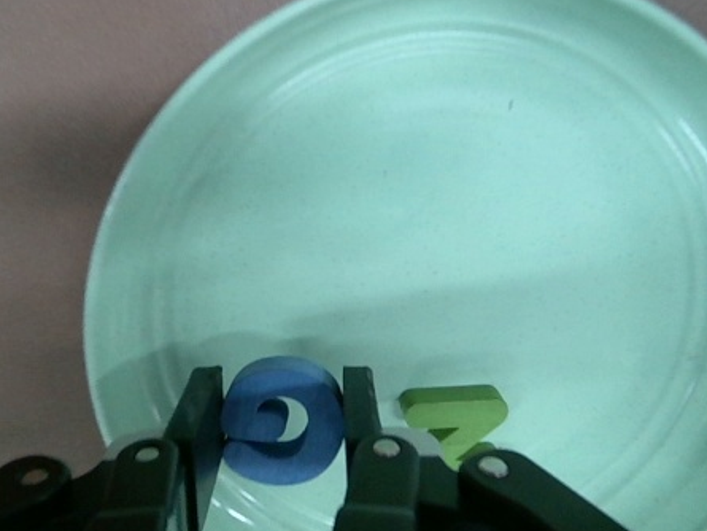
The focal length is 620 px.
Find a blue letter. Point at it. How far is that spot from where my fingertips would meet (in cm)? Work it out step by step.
Where the fingertips would meet: pixel (280, 399), depth ≈ 16.4 cm
Blue letter: pixel (280, 420), depth ≈ 15.4 cm
Forward = object depth - fingertip depth = 15.4 - 16.4 = -1.0 cm
Right of the fingertips ≈ 0.1 cm
Down from the fingertips ≈ 0.2 cm
Total distance = √(forward² + right² + down²) = √((-1.0)² + 0.1² + 0.2²) = 1.0 cm
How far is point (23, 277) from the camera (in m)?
0.18
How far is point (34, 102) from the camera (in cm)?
17.4
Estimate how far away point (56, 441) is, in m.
0.19
